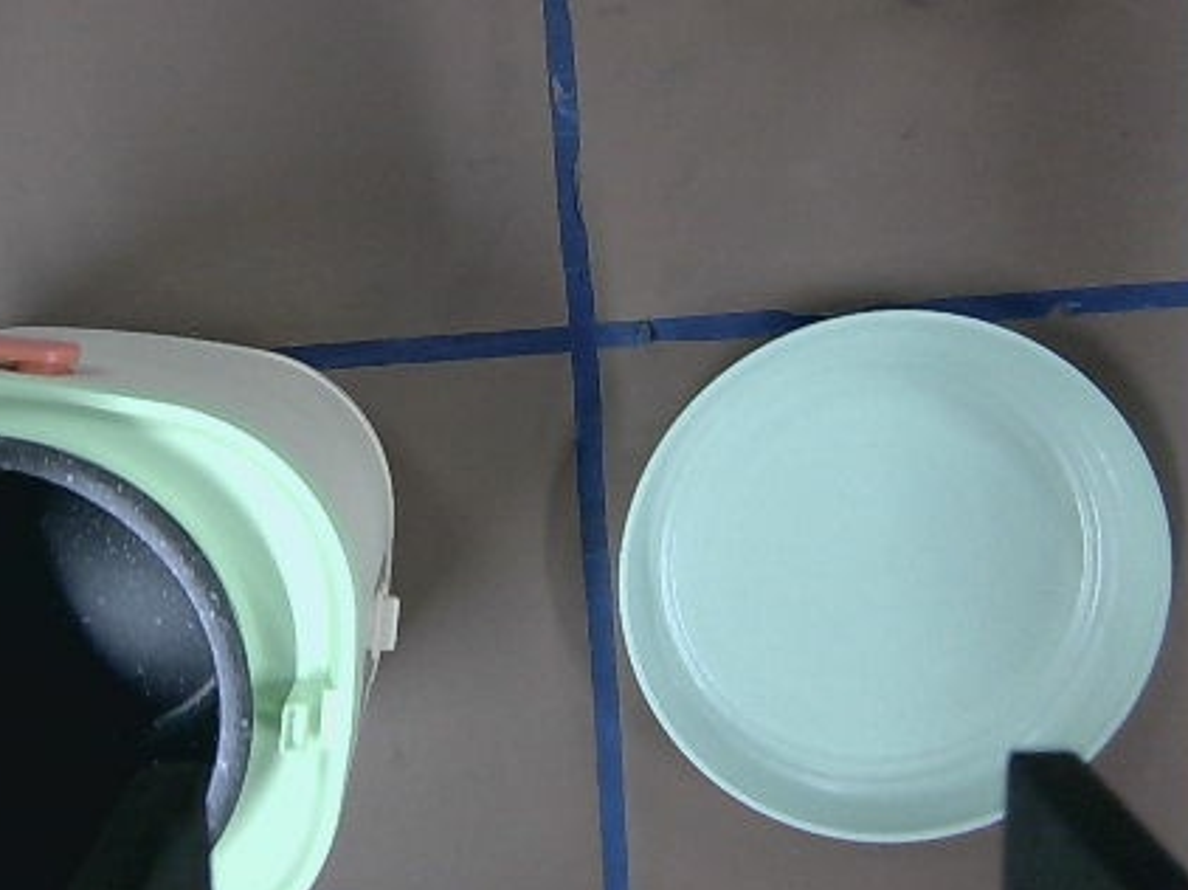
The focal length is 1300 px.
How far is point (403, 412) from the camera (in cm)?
50.1
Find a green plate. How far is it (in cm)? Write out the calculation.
Position in the image: (899, 539)
Endpoints: (664, 726), (1123, 419)
Size in pixels = sqrt((1123 - 664)**2 + (726 - 419)**2) = 552 px
True size ~ 20.4 cm
Depth = focal length * true size / size in pixels = 1300 * 20.4 / 552 = 48.0 cm
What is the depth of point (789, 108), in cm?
48.5
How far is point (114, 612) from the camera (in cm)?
45.7
